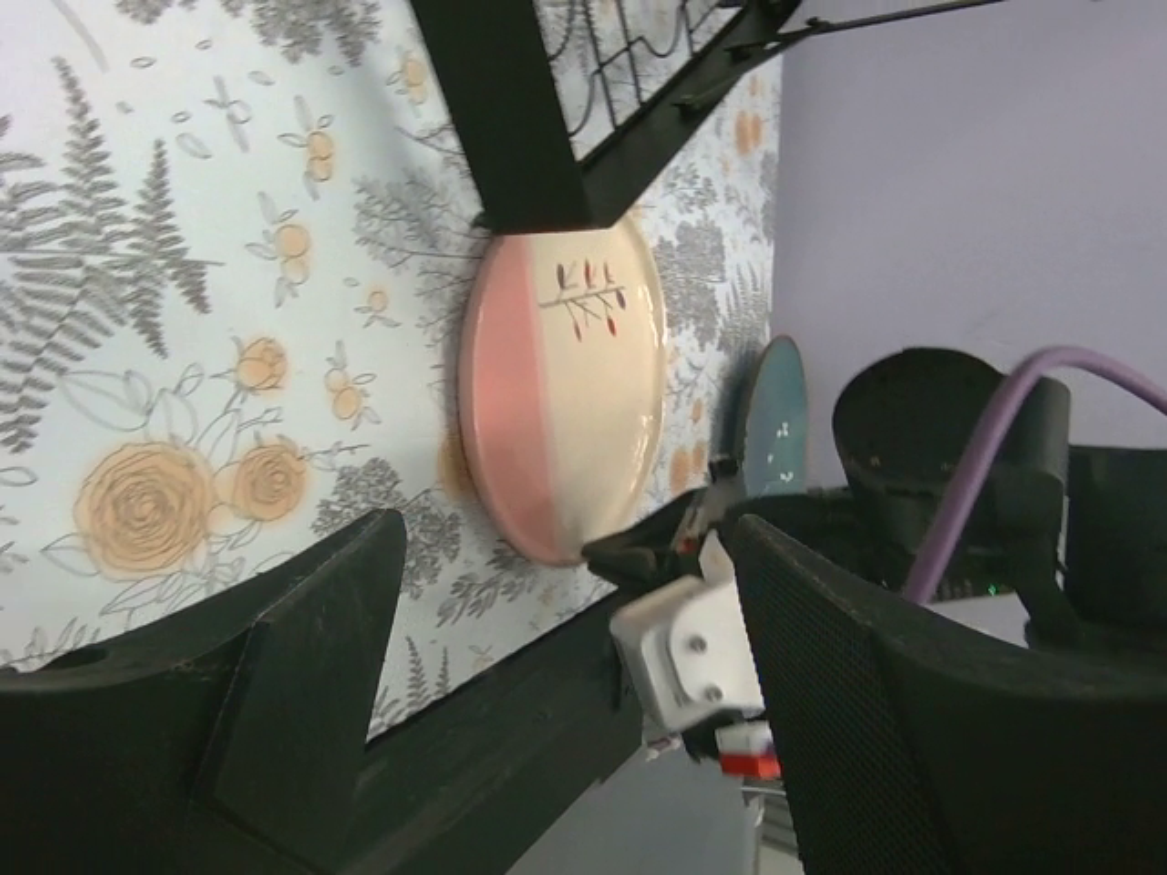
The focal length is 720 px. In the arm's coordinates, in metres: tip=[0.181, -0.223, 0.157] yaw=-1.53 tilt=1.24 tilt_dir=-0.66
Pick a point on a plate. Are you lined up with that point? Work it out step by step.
Plate: pixel (560, 363)
Where the gripper would land if it went straight down: (169, 488)
Error right in the picture ~ 0.217 m
Error up in the picture ~ 0.046 m
Picture right, in the arm's axes = (cos(yaw), sin(yaw)) = (cos(-1.53), sin(-1.53)) = (0.041, -0.999)
Picture up, in the arm's axes = (-sin(yaw), cos(yaw)) = (0.999, 0.041)
Move = error right * picture right + error up * picture up = 0.217 * (0.041, -0.999) + 0.046 * (0.999, 0.041) = (0.055, -0.215) m
Target = tip + move = (0.181, -0.223) + (0.055, -0.215) = (0.236, -0.438) m
Length of the move = sqrt(0.055**2 + (-0.215)**2) = 0.222 m
Lined up (within 0.02 m)? 0.222 >= 0.02, so no
